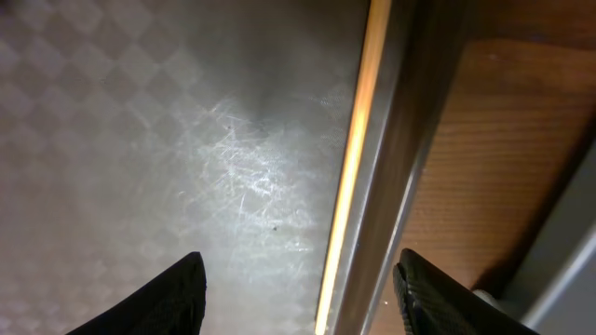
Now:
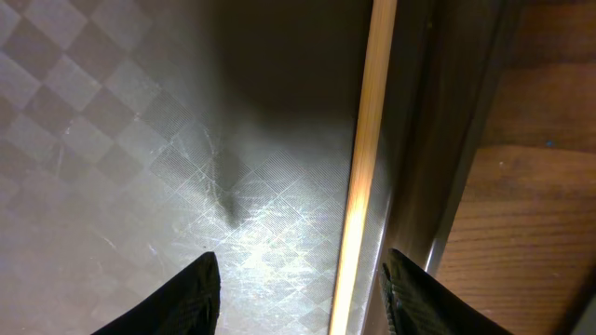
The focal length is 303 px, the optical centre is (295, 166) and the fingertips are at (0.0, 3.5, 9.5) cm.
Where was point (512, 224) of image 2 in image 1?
[499, 119]
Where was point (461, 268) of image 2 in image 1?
[450, 162]
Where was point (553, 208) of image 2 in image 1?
[535, 104]
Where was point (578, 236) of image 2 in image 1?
[555, 133]
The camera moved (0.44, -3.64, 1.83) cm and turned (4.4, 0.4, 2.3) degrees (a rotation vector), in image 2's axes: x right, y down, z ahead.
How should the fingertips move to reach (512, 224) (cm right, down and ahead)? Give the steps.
Same point in image 1: (499, 119)
Lens distortion: small
With the camera's turn undone = (499, 119) rotated by (-4.4, -0.4, -2.3) degrees = (492, 135)
Parallax in y = 135 − 224 = -89 px
Pixels from centre = 135 − 166 = -31 px
Depth = (focal length × move down − pixels from centre × move ahead) ÷ parallax = (303 × (-3.64) − (-31) × 1.83) ÷ (-89) = (-1102.92 − (-56.73)) ÷ (-89) = -1046.19 ÷ (-89) = 11.8 cm
Right of the camera = (x − centre x) × depth ÷ focal length = (512 − 295) × 11.8 ÷ 303 = 8.5 cm
Down from the camera = (y − centre y) × depth ÷ focal length = (224 − 166) × 11.8 ÷ 303 = 2.3 cm
Offset = (right, down, depth) − fingertips = (8.5, 2.3, 11.8) − (0.0, 3.5, 9.5) = (8.5, -1.2, 2.3) cm
Between the fingers? no
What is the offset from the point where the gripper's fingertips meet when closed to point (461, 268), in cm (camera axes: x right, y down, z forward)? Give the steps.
Same point in image 1: (450, 162)
Lens distortion: small
With the camera's turn undone = (450, 162) rotated by (-4.4, -0.4, -2.3) degrees = (448, 179)
Parallax in y = 179 − 268 = -89 px
Pixels from centre = 179 − 166 = 13 px
Depth = (focal length × move down − pixels from centre × move ahead) ÷ parallax = (303 × (-3.64) − 13 × 1.83) ÷ (-89) = (-1102.92 − 23.79) ÷ (-89) = -1126.71 ÷ (-89) = 12.7 cm
Right of the camera = (x − centre x) × depth ÷ focal length = (461 − 295) × 12.7 ÷ 303 = 7.0 cm
Down from the camera = (y − centre y) × depth ÷ focal length = (268 − 166) × 12.7 ÷ 303 = 4.3 cm
Offset = (right, down, depth) − fingertips = (7.0, 4.3, 12.7) − (0.0, 3.5, 9.5) = (7.0, 0.8, 3.2) cm
Between the fingers? no
